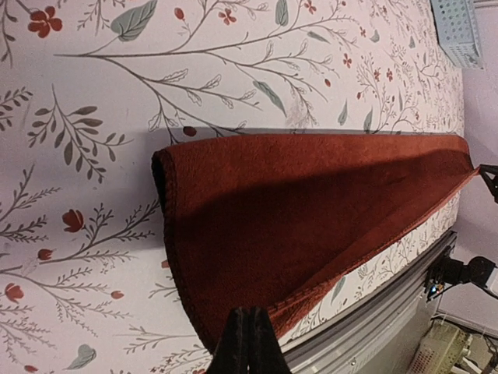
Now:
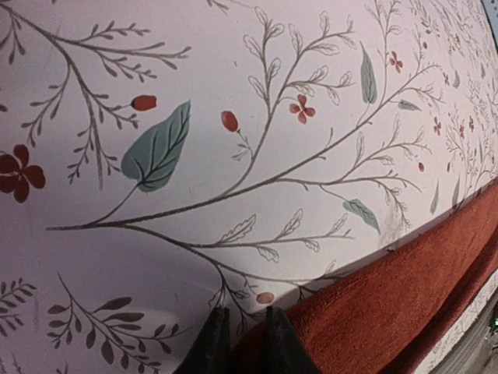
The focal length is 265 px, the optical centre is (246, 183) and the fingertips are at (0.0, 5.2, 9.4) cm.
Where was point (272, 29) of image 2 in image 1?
out of view
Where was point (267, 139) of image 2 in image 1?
[201, 28]
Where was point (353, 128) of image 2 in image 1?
[265, 36]
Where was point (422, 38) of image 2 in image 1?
out of view
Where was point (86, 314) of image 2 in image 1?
[62, 116]
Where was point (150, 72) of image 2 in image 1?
out of view
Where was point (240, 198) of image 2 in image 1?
[179, 57]
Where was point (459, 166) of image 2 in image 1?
[372, 100]
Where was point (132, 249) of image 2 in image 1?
[106, 74]
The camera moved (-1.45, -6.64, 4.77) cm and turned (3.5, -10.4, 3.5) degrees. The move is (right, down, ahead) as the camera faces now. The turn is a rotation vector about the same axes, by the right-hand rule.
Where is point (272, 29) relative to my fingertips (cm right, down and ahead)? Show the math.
Match in image 1: out of view, so can't triangulate
Depth ≈ 9.9 cm
Right of the camera ≈ 1.1 cm
Down from the camera ≈ -6.5 cm
From the fingertips = (right, down, depth) − fingertips = (1.1, -6.5, 9.9) − (0.0, 5.2, 9.4) = (1.1, -11.7, 0.5) cm
Is that point where the fingertips would close? no
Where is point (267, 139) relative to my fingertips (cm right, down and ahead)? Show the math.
Match in image 1: (201, 28)
Lens distortion: too large to triangulate
Depth ≈ 10.0 cm
Right of the camera = (x − centre x) × depth / focal length = (267 − 246) × 10.0 / 265 = 0.8 cm
Down from the camera = (y − centre y) × depth / focal length = (139 − 183) × 10.0 / 265 = -1.7 cm
From the fingertips = (right, down, depth) − fingertips = (0.8, -1.7, 10.0) − (0.0, 5.2, 9.4) = (0.8, -6.9, 0.6) cm
Is that point where the fingertips would close? no
